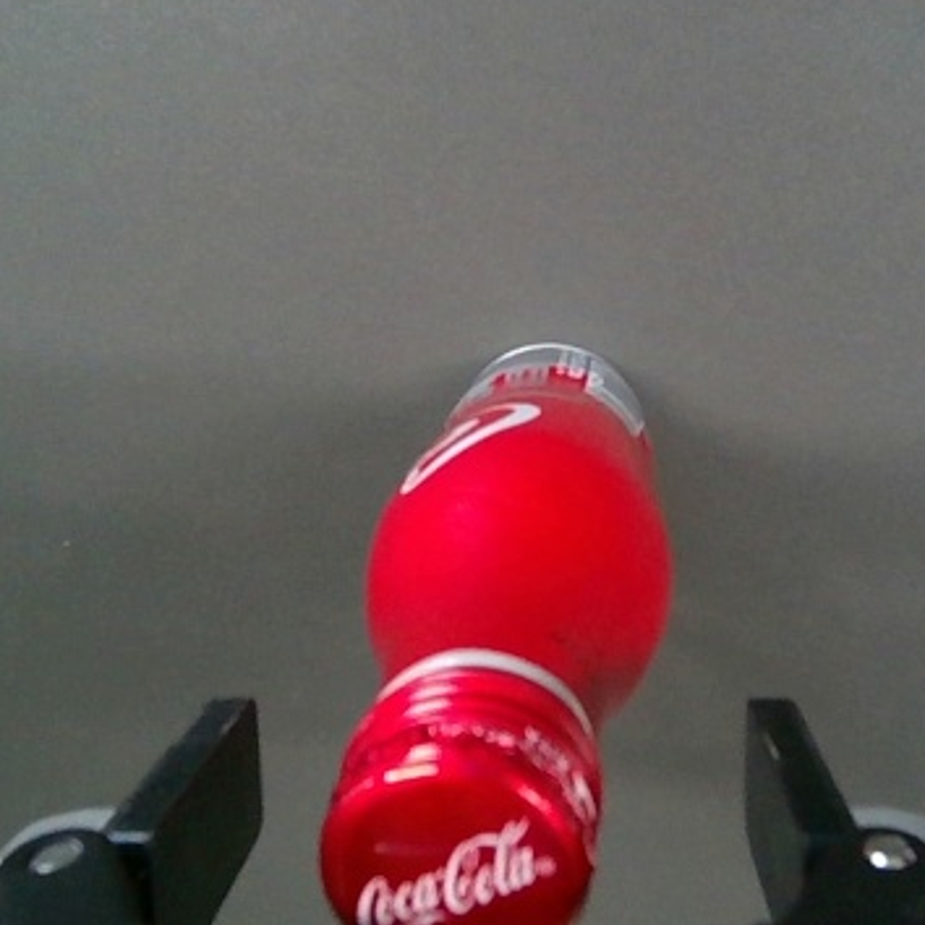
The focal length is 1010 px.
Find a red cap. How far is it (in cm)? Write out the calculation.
Position in the image: (463, 821)
Endpoints: (335, 786), (591, 863)
Apparent size = sqrt((591 - 335)^2 + (863 - 786)^2) = 267 px
True size ≈ 2.6 cm
Distance = focal length * true size / apparent size = 1010 * 2.6 / 267 = 9.8 cm
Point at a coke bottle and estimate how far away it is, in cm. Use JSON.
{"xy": [521, 547], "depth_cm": 14.0}
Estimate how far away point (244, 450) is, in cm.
28.1
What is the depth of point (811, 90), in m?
0.261
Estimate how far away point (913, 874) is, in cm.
9.6
